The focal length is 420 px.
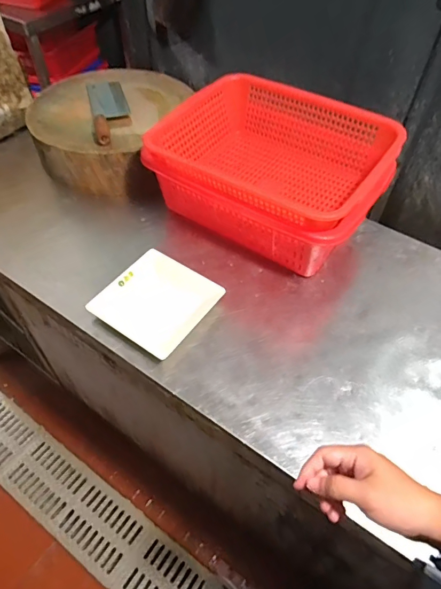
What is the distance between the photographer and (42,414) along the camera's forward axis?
59.17 inches

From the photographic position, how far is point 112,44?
7.076 ft

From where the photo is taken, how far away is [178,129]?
889 millimetres

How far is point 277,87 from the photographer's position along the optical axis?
3.016ft

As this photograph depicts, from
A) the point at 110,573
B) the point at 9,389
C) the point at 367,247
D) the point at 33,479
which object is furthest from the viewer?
the point at 9,389

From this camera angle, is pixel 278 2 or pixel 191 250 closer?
pixel 191 250

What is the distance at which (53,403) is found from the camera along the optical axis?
5.033ft

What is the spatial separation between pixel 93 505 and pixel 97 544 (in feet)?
0.368

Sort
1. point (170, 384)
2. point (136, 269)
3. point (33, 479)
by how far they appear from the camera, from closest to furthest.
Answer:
point (170, 384)
point (136, 269)
point (33, 479)

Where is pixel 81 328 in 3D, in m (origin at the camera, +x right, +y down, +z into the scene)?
(-0.255, 0.063, 0.771)

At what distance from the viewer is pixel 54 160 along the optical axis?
38.14 inches

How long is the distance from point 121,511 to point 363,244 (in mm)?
1071

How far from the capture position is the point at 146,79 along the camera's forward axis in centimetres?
113.7

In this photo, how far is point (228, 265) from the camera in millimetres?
873

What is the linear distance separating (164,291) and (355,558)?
590 mm

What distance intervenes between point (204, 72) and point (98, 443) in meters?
1.698

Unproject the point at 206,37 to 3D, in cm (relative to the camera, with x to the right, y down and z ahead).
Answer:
(-6.2, -113.3, 185.7)

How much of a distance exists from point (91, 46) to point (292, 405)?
85.13 inches

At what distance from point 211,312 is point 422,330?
39.5 cm

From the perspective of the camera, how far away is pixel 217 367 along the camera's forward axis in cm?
73.2

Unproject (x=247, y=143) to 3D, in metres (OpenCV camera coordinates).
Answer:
(0.066, -0.367, 1.024)

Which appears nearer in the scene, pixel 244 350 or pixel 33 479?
pixel 244 350
